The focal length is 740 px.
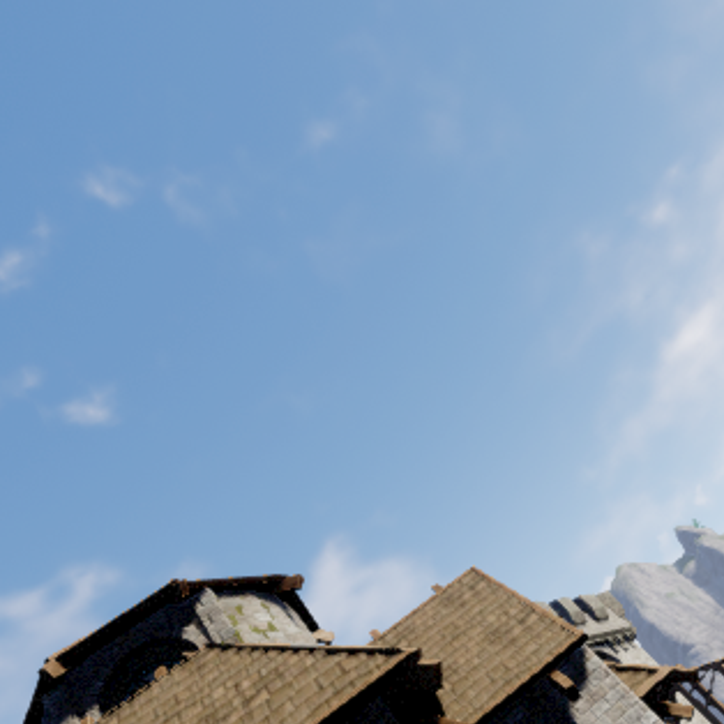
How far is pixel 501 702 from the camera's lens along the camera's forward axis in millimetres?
9765

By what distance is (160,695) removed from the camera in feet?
33.2

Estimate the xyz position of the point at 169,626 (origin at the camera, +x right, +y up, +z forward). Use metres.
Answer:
(-3.57, -5.18, 13.83)

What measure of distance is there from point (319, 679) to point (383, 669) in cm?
104

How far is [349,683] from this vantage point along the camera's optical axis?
7.83 m

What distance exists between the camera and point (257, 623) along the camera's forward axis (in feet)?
45.7

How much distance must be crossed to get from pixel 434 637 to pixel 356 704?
16.8 feet

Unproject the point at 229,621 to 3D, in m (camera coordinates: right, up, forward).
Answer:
(-2.41, -5.00, 13.47)

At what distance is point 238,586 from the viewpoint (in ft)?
48.0

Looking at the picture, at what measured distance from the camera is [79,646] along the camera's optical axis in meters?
13.2

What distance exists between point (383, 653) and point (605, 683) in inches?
162

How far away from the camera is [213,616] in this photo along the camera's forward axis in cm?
1362

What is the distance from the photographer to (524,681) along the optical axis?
32.4 ft

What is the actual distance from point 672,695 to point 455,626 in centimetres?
2974

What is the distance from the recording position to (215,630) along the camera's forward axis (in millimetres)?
13383

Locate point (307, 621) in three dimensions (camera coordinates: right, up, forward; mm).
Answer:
(-1204, -6158, 16402)
